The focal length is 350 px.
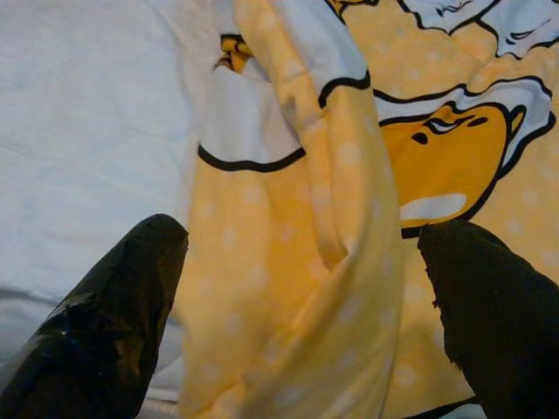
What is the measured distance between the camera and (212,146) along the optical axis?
226 millimetres

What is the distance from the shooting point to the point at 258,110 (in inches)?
8.58

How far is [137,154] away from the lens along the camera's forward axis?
0.266m

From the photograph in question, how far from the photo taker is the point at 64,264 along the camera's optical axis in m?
0.223

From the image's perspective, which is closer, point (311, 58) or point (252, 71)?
point (311, 58)

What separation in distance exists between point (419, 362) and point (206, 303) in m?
0.108

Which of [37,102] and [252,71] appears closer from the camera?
[252,71]

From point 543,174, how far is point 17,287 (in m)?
0.338

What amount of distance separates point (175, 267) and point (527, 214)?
0.683ft

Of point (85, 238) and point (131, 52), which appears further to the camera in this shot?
point (131, 52)

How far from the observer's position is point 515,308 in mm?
66

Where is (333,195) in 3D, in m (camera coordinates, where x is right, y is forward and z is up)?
(0.025, 0.163, 0.005)

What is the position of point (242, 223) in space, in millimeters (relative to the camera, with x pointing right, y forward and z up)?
(-19, 187, -9)

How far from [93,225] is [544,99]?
331 millimetres

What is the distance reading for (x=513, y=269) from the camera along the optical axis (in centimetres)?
7.2

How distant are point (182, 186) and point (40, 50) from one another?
23.8cm

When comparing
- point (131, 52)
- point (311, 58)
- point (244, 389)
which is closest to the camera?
point (244, 389)

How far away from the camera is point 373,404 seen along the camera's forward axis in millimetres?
161

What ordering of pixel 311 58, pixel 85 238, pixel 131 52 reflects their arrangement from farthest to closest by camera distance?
pixel 131 52, pixel 85 238, pixel 311 58

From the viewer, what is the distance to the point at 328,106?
0.177 meters

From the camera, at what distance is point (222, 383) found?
0.163 metres

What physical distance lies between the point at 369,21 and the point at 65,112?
27.9 centimetres

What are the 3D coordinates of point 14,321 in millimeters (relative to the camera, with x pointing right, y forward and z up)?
(-170, 228, -74)
